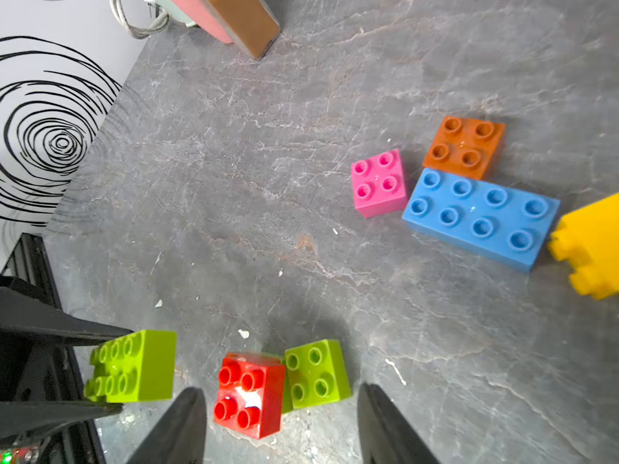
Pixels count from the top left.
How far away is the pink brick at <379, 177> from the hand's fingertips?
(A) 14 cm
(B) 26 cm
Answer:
A
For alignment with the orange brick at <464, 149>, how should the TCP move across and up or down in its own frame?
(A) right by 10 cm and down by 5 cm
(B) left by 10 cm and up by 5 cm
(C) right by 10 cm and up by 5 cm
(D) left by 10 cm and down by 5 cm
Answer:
C
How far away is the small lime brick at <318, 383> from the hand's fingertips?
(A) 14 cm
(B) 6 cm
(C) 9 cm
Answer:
C
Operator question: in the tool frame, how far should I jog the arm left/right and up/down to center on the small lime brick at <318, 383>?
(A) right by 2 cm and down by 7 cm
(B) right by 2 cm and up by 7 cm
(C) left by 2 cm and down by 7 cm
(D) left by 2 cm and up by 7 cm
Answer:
A
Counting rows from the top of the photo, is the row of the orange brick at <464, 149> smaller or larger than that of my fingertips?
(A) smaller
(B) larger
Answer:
A
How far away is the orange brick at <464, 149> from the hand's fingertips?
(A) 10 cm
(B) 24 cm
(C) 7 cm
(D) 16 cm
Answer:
D
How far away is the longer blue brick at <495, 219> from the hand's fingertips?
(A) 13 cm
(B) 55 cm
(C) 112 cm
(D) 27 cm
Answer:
A
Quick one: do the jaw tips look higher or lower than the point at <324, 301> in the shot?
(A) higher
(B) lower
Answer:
B
